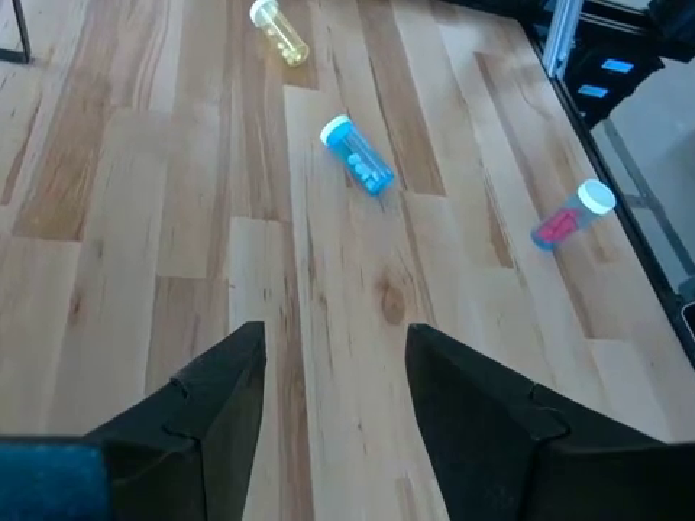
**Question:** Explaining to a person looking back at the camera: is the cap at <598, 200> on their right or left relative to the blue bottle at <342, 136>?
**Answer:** left

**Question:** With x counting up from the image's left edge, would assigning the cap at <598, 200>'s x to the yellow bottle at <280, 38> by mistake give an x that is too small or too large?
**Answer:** too large

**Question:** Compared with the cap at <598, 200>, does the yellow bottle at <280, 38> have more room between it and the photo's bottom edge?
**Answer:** yes

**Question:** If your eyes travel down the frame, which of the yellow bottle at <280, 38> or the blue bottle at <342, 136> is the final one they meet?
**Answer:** the blue bottle

